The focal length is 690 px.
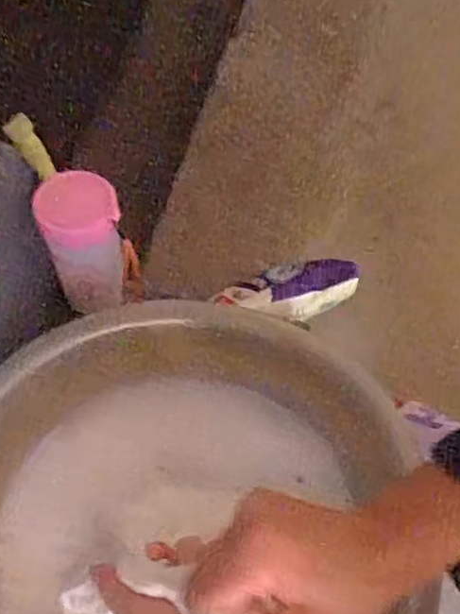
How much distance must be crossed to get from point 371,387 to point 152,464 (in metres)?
0.207

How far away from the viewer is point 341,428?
24.21 inches

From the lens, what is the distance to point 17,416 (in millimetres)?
584

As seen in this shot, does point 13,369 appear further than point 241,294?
No

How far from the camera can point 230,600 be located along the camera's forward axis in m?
0.310

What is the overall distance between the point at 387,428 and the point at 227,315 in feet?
0.571

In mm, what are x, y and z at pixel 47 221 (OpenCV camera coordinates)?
(-163, -76, 621)

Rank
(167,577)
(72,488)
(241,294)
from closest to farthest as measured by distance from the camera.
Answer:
(167,577) < (72,488) < (241,294)

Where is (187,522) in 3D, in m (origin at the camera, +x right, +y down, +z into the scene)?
(-0.037, 0.190, 0.595)

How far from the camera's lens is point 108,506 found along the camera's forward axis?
0.590m

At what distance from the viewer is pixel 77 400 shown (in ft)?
1.987

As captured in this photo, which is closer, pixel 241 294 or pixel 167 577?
pixel 167 577

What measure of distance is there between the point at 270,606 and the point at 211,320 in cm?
32.7

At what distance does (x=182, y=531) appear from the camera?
59.0 cm

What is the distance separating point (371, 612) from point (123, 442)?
335 millimetres

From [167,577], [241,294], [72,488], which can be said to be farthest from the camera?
[241,294]

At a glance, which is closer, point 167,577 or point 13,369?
point 167,577

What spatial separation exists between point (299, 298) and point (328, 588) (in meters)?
0.553

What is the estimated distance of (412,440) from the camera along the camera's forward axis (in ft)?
1.930

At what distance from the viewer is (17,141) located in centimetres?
60.9

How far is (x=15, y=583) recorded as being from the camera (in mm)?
539

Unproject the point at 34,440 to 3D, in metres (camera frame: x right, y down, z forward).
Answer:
(-0.169, 0.115, 0.587)

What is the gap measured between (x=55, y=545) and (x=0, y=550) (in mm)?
44
